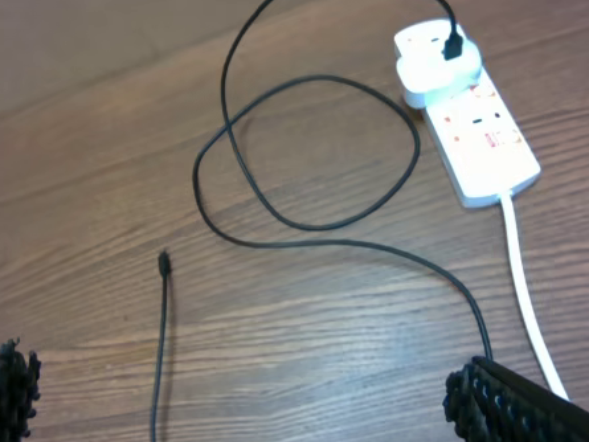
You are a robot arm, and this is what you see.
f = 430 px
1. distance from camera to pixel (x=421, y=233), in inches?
I'd estimate 15.4 inches.
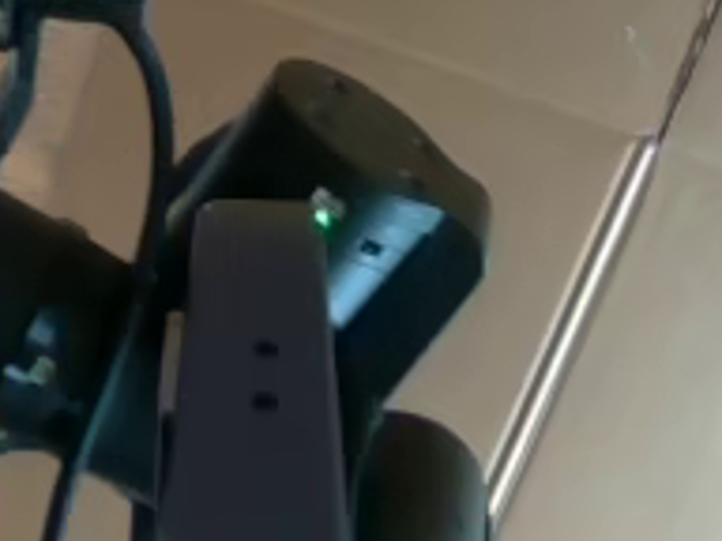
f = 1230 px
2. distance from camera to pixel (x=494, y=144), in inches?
I'd estimate 38.7 inches.
